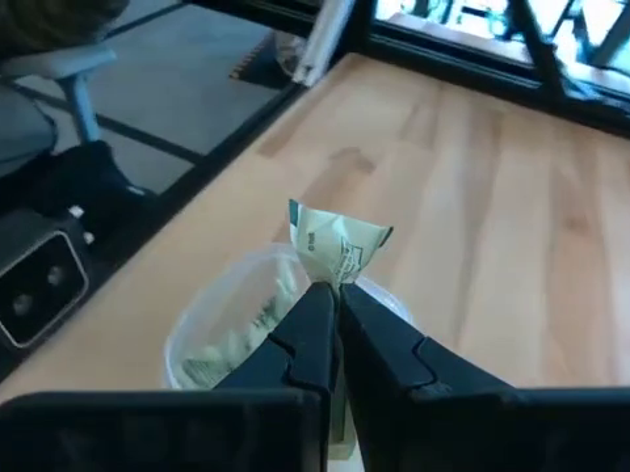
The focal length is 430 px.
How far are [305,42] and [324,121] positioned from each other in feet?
0.446

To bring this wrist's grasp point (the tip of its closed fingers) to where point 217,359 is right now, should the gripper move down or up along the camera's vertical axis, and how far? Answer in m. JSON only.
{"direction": "down", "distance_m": 0.027}

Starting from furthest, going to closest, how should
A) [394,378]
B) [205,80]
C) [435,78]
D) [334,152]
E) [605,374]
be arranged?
[205,80], [435,78], [334,152], [605,374], [394,378]

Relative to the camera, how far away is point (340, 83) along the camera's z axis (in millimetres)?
444

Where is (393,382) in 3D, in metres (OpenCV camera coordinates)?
(0.012, 0.022, 0.064)

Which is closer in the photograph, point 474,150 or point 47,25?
point 474,150

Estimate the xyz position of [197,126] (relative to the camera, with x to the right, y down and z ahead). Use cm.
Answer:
(-48.9, -45.6, 176.9)

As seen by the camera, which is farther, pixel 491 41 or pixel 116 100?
pixel 116 100

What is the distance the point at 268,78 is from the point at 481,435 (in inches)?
90.87

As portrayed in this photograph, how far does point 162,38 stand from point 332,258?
2.645m

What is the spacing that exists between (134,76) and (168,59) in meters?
0.251

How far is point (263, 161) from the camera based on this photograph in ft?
1.080

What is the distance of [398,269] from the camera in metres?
0.271

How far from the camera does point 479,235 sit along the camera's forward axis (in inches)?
12.01

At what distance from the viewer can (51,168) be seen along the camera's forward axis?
0.505 m

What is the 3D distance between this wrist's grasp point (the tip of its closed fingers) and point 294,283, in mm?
69

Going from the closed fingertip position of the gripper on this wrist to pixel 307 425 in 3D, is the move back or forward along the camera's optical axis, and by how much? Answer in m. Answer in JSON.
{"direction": "back", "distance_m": 0.071}

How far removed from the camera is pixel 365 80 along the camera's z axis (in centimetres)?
45.8

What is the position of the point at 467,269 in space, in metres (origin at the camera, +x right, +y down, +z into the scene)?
(0.099, 0.022, 0.280)

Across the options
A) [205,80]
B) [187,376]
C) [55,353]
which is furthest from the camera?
[205,80]

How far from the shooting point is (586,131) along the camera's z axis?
0.446m

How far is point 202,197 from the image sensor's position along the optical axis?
291mm

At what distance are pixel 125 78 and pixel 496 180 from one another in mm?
2052

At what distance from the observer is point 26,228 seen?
182 millimetres

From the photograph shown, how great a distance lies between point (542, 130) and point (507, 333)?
275 millimetres

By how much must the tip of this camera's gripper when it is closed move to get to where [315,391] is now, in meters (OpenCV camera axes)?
(-0.007, 0.003, -0.051)
